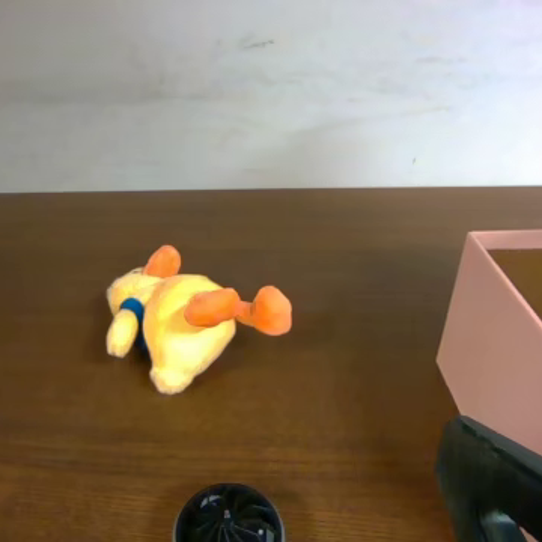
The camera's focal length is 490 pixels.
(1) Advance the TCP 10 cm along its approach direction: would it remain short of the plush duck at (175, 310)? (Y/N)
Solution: Y
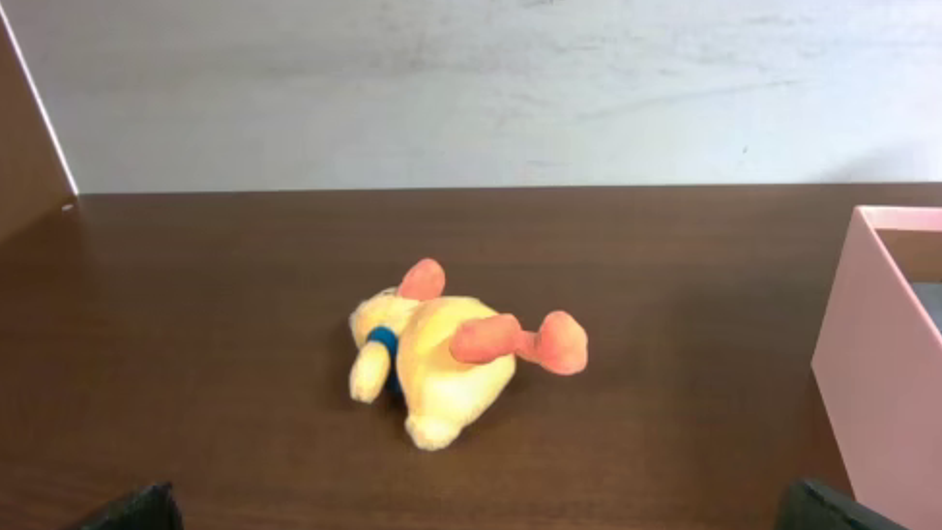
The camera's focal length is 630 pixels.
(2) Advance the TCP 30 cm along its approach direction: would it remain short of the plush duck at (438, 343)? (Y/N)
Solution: N
